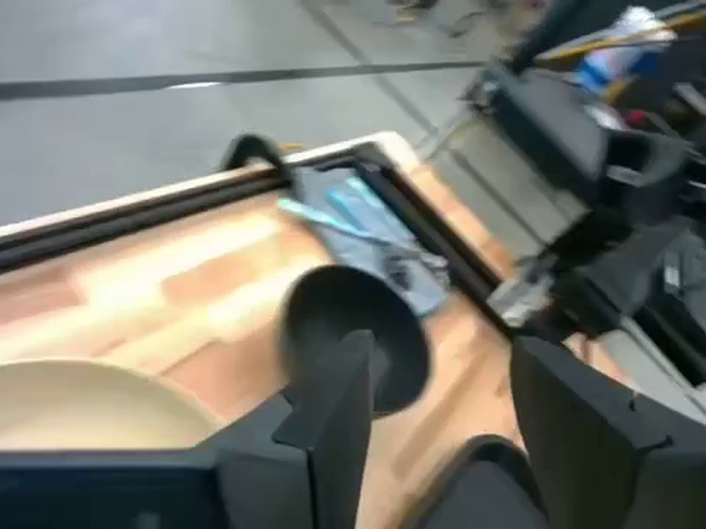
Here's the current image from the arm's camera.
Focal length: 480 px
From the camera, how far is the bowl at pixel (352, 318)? About 50.5 centimeters
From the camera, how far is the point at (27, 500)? About 3.8 centimeters
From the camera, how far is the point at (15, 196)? About 125.1 centimeters
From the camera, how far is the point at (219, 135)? About 177.3 centimeters
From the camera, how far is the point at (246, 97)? About 200.3 centimeters
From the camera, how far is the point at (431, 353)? About 46.3 centimeters
